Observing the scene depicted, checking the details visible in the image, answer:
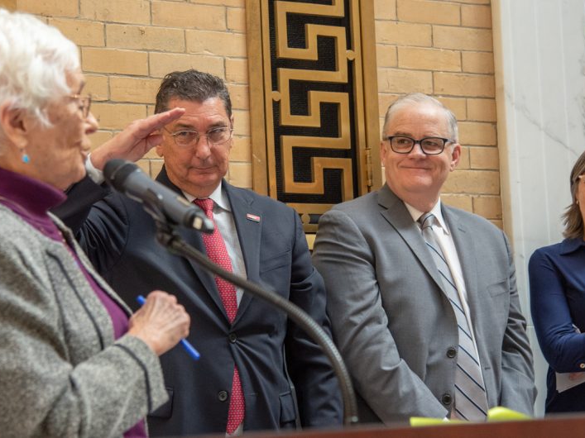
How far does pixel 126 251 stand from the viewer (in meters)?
2.64

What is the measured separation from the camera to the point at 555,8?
13.6 feet

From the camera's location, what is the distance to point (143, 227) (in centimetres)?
269

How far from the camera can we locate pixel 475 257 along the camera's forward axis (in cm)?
313

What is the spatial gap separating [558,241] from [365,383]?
1.51 meters

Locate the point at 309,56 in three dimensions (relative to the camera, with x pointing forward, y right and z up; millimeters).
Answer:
(3712, 62, 584)

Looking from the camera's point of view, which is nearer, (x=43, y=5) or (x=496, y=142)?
(x=43, y=5)

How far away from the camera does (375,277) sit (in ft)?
9.85

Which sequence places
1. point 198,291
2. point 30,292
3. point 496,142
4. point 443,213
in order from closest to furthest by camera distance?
point 30,292 → point 198,291 → point 443,213 → point 496,142

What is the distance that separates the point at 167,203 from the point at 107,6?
73.3 inches

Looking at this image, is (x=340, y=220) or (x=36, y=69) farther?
(x=340, y=220)

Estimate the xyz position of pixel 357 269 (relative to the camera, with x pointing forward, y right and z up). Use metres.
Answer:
(2.96, 0.18, -0.15)

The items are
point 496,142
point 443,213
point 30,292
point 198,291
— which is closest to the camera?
point 30,292

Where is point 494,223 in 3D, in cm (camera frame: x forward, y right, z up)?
(405, 79, -2)

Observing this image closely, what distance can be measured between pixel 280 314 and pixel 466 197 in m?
1.45

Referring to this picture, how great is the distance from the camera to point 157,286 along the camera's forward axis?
2.62 meters

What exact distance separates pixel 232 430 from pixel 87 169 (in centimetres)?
74

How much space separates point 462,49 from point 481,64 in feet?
0.33

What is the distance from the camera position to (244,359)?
264cm

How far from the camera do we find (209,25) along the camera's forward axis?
11.7 ft

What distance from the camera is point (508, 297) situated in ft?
10.4

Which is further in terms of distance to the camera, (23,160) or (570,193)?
(570,193)

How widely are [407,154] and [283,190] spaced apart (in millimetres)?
619
